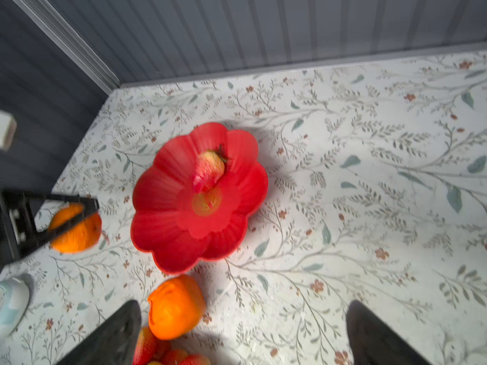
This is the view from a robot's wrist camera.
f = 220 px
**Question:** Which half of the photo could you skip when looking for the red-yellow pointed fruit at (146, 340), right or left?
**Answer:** right

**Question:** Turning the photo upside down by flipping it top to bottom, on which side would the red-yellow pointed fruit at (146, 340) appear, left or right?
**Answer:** left

